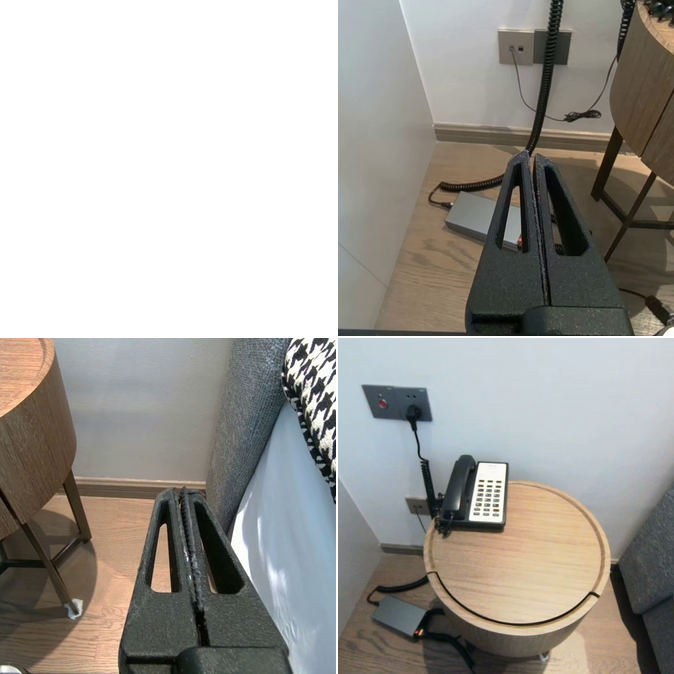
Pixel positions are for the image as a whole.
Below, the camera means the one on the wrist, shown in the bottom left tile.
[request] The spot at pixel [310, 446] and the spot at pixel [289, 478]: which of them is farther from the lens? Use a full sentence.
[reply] As for the spot at pixel [310, 446] and the spot at pixel [289, 478], the farther away is the spot at pixel [289, 478].
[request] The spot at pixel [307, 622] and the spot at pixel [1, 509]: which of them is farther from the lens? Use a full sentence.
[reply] As for the spot at pixel [307, 622] and the spot at pixel [1, 509], the farther away is the spot at pixel [1, 509].
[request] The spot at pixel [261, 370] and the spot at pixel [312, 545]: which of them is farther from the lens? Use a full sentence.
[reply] As for the spot at pixel [261, 370] and the spot at pixel [312, 545], the farther away is the spot at pixel [261, 370].
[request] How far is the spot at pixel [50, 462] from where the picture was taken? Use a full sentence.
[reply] The camera sees the spot at pixel [50, 462] at a depth of 37.0cm.
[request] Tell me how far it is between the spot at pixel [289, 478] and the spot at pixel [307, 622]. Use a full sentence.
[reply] The spot at pixel [307, 622] lies at a distance from the spot at pixel [289, 478] of about 12.9cm.
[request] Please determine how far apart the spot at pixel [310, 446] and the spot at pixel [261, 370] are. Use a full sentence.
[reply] The Euclidean distance from the spot at pixel [310, 446] to the spot at pixel [261, 370] measures 14.5cm.
